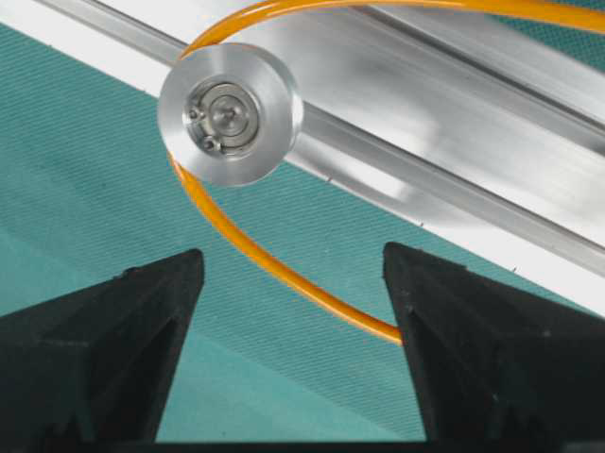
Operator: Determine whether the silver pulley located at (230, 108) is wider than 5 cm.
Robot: nope
